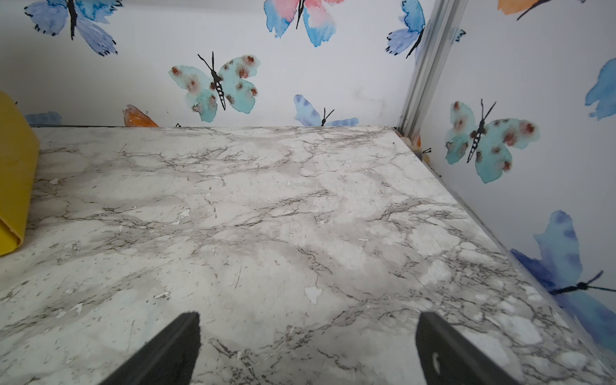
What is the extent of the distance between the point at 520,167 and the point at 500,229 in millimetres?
81

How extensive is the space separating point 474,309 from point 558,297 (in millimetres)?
151

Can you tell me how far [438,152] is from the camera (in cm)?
44.0

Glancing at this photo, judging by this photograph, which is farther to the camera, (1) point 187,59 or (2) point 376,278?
(1) point 187,59

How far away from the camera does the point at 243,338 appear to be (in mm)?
170

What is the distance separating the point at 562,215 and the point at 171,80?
1.874 ft

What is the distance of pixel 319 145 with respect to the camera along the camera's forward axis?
0.392 meters

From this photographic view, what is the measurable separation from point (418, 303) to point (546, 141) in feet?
0.790

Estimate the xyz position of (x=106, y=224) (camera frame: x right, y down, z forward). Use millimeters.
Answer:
(-210, 32, 234)

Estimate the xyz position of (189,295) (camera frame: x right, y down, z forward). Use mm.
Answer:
(-99, 80, 189)

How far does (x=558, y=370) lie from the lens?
175 millimetres

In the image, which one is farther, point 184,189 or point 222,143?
point 222,143

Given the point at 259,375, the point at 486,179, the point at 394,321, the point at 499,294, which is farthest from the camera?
the point at 486,179

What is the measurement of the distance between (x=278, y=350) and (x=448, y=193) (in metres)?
0.281

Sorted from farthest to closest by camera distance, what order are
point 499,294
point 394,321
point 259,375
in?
point 499,294
point 394,321
point 259,375

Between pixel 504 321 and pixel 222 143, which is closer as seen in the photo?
pixel 504 321

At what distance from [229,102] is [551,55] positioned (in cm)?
44.8

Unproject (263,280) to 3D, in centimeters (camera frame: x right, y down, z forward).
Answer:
(-4.0, 7.4, 20.5)

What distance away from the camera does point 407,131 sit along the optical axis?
1.607 ft

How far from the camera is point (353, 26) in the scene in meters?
0.390

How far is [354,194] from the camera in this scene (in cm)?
30.4

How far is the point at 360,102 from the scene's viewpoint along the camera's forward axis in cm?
46.2

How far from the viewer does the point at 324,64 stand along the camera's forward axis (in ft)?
1.367
